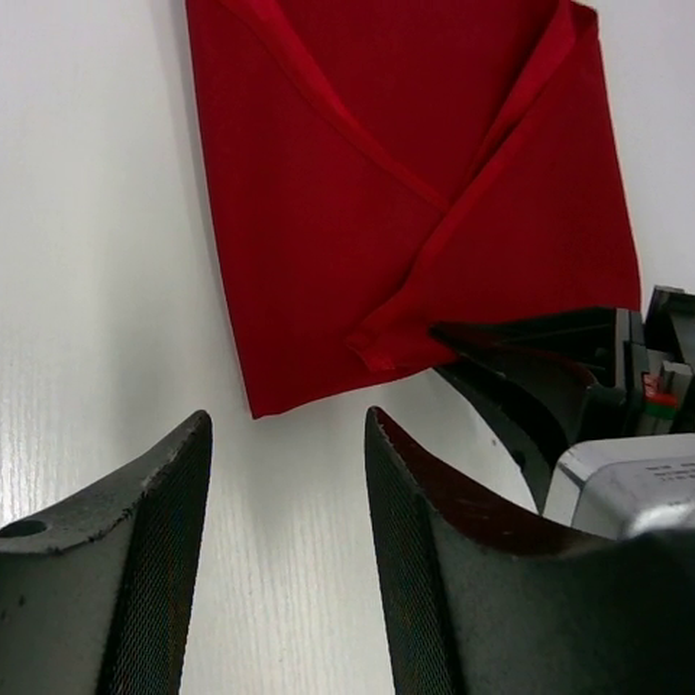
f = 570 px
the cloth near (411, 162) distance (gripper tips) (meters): 0.19
